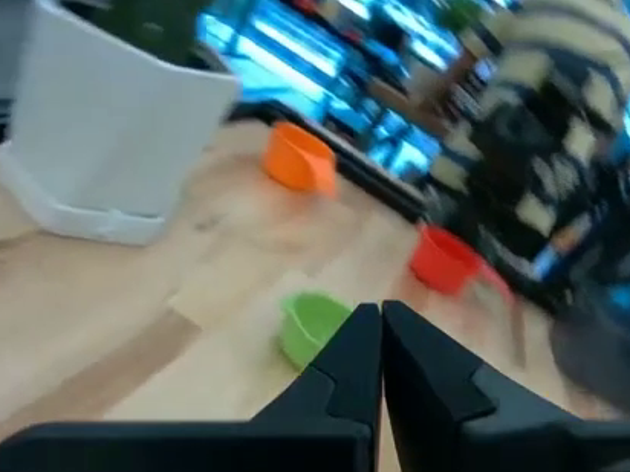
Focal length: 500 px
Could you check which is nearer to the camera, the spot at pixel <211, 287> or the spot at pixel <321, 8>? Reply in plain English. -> Of the spot at pixel <211, 287> and the spot at pixel <321, 8>, the lower depth value goes to the spot at pixel <211, 287>.
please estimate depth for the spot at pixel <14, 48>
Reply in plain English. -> The image puts the spot at pixel <14, 48> at a depth of 2621 millimetres.
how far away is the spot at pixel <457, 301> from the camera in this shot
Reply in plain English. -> In this image, the depth of the spot at pixel <457, 301> is roughly 579 millimetres.
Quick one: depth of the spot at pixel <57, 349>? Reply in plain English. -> In camera coordinates, the spot at pixel <57, 349> has a depth of 277 millimetres.
